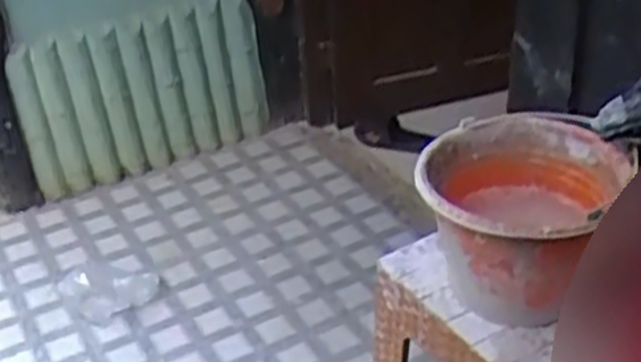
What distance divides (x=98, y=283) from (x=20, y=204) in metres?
0.406

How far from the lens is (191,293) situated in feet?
6.419

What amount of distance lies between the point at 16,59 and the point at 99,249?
490mm

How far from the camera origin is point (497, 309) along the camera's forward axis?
1092 mm

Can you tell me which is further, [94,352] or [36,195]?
[36,195]

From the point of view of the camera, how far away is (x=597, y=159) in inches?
44.42

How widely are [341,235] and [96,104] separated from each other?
723mm

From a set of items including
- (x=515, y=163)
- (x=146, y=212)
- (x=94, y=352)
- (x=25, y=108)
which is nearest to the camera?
(x=515, y=163)

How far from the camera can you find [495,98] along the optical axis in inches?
111.54

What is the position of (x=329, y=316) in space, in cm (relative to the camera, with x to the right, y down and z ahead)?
(1.9, 30.2, 188.9)

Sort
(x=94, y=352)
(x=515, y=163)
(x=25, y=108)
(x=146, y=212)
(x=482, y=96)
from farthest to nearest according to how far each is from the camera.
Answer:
(x=482, y=96)
(x=146, y=212)
(x=25, y=108)
(x=94, y=352)
(x=515, y=163)

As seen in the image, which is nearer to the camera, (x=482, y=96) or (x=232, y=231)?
(x=232, y=231)

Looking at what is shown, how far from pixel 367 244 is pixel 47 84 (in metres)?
0.866

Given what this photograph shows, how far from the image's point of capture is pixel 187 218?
7.318 ft

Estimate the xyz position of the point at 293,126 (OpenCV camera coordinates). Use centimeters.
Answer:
(-7.8, -15.7, 245.1)

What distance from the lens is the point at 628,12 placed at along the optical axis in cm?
126.8

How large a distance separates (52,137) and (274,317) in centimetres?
69.9

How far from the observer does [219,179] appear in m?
2.362

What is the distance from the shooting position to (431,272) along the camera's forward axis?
122.8 cm

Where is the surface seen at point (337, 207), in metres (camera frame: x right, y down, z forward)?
(0.044, 0.070, 2.228)

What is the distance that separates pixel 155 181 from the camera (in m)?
2.381

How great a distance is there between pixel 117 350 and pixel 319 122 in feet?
3.276
